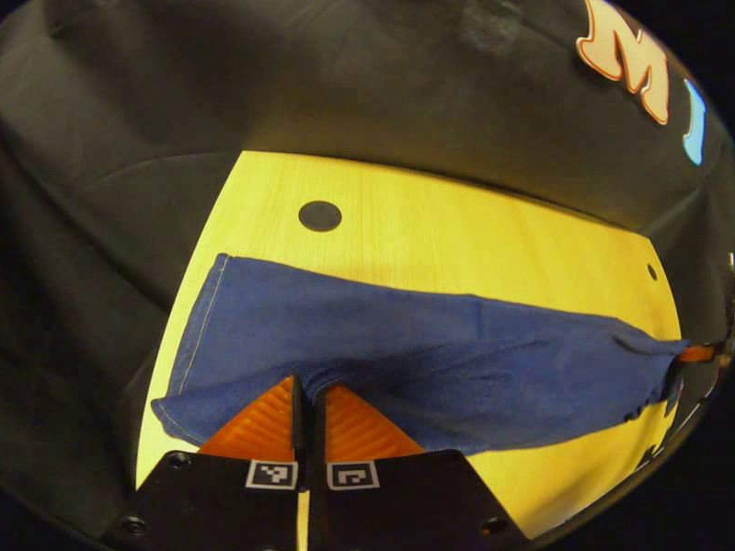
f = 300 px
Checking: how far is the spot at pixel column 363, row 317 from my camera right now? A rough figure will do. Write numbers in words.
Eleven inches
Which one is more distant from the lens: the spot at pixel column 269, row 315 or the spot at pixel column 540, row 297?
The spot at pixel column 540, row 297
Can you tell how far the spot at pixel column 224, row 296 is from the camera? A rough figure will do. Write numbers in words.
Eleven inches
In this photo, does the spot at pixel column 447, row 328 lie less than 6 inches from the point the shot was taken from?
Nope
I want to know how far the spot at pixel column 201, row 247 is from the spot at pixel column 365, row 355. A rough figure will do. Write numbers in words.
Nine inches
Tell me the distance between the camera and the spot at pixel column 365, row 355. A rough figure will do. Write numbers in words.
Ten inches
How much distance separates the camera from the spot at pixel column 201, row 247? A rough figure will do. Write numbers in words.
Twelve inches
